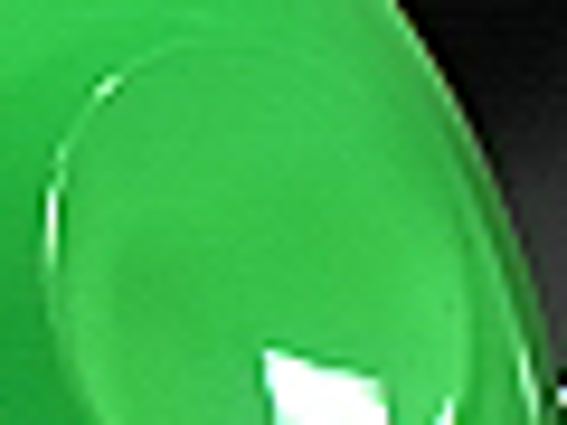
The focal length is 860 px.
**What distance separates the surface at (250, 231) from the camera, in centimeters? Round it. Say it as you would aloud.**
Eighteen centimetres.

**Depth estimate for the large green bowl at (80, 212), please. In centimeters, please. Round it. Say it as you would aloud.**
Nineteen centimetres.

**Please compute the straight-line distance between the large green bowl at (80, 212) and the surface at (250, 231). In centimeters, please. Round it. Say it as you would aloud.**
Four centimetres.

